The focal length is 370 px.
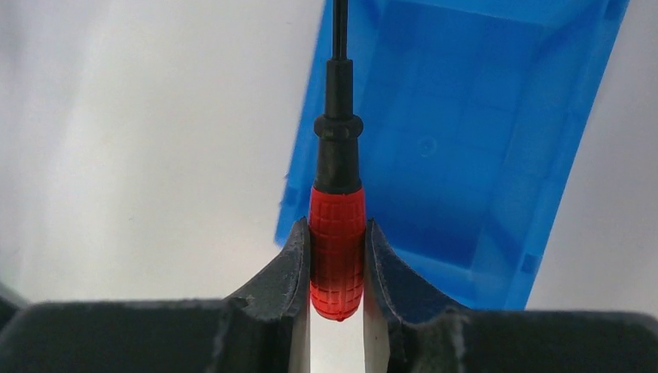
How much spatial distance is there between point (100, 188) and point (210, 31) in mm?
206

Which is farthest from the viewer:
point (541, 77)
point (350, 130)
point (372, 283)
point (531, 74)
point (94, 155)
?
point (94, 155)

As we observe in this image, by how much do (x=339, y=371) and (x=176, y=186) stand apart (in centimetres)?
24.2

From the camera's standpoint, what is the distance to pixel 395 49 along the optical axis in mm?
301

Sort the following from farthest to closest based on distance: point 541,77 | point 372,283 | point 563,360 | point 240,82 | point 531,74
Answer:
point 240,82 → point 531,74 → point 541,77 → point 372,283 → point 563,360

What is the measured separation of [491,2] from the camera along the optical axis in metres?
0.260

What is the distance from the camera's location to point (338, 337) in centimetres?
34.8

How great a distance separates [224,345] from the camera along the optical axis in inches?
1.34

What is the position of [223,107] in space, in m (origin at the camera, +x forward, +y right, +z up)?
(0.354, -0.099, 0.074)

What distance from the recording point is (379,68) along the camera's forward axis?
1.006 ft

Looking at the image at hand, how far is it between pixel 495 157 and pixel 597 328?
0.283 metres

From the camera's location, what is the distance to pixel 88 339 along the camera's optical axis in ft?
0.108

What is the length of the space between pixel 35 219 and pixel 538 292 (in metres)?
0.528

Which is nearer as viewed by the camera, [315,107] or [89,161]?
[315,107]

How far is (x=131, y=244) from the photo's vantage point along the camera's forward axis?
40.1 cm

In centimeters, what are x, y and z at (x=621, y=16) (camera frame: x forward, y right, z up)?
(16.3, 13.5, 7.8)

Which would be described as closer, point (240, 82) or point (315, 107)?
point (315, 107)

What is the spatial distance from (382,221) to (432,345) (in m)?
0.287

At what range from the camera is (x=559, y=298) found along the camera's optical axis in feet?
0.965

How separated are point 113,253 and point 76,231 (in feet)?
0.175

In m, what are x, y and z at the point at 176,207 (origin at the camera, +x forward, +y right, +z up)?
(0.380, -0.154, -0.021)

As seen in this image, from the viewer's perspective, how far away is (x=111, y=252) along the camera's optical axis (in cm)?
41.0

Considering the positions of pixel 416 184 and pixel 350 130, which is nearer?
pixel 350 130
